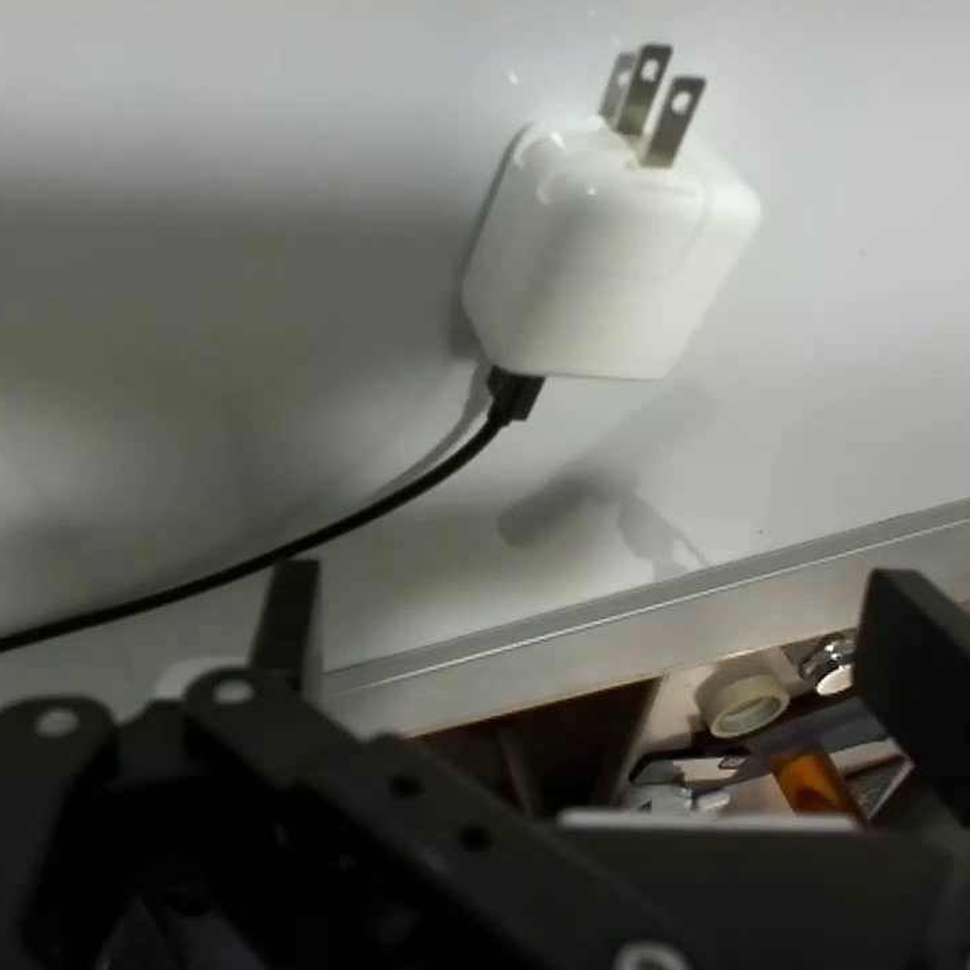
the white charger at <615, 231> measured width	1.9 inches
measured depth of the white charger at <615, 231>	7.0 inches
